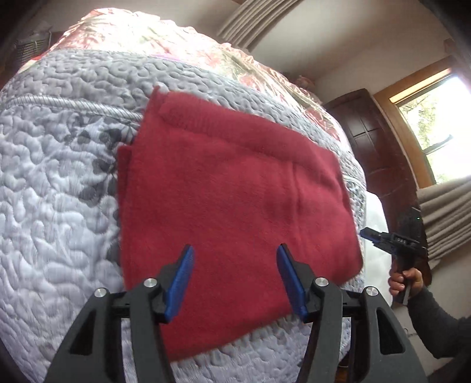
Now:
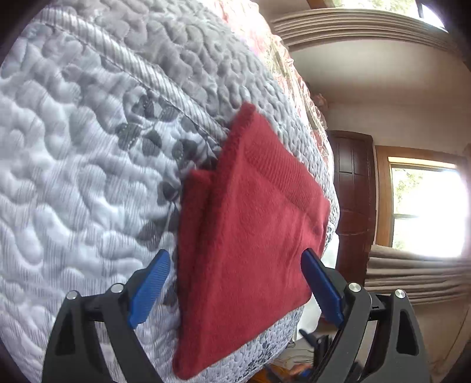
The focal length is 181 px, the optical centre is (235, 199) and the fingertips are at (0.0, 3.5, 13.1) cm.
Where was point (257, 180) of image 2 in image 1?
[189, 137]
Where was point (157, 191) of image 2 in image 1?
[92, 165]
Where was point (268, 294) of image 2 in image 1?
[268, 257]
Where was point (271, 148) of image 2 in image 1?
[196, 109]
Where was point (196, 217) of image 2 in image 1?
[126, 177]
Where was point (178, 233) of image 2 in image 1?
[117, 195]
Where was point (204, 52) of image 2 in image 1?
[110, 76]
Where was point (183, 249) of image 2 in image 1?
[120, 206]
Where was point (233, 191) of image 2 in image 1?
[153, 149]
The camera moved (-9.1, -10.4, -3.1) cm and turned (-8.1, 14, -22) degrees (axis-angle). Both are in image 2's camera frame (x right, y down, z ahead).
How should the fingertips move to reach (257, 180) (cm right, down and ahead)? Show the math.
In image 1: (189, 137)
Lens distortion: small
Without the rotation = (189, 137) rotated by (8.1, -14, 22) degrees = (171, 76)
Disparity in y = 76 - 180 = -104 px
Pixels from centre = 76 - 199 = -123 px
Depth = (focal length * move down - pixels from centre * move ahead) / disparity = (181 * (-10.4) - (-123) * (-3.1)) / (-104) = (-1882.4 - 381.3) / (-104) = -2263.7 / (-104) = 21.8 cm
Right of the camera = (x - centre x) * depth / focal length = (257 - 235) * 21.8 / 181 = 2.6 cm
Down from the camera = (y - centre y) * depth / focal length = (180 - 199) * 21.8 / 181 = -2.3 cm
From the fingertips = (right, down, depth) - fingertips = (2.6, -2.3, 21.8) - (0.0, 3.5, 13.1) = (2.6, -5.8, 8.7) cm
Between the fingers? no
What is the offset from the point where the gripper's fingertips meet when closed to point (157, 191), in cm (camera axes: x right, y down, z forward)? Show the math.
In image 1: (92, 165)
Lens distortion: too large to triangulate
Estimated depth ≈ 12.4 cm
Right of the camera ≈ -5.7 cm
Down from the camera ≈ -0.6 cm
From the fingertips = (right, down, depth) - fingertips = (-5.7, -0.6, 12.4) - (0.0, 3.5, 13.1) = (-5.7, -4.1, -0.7) cm
Between the fingers? no
